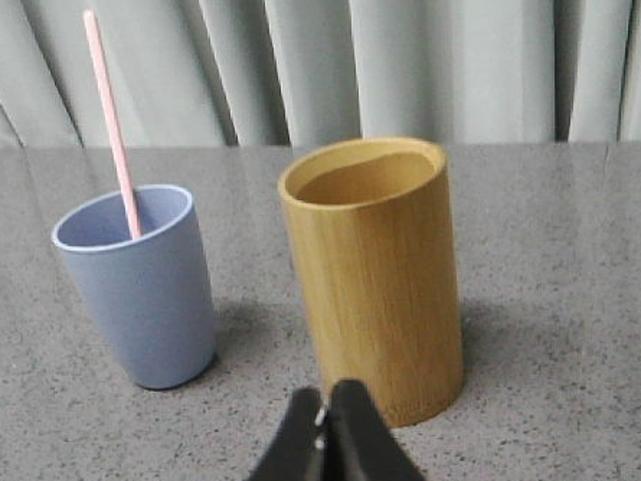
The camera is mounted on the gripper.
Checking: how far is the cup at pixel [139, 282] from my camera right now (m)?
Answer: 0.375 m
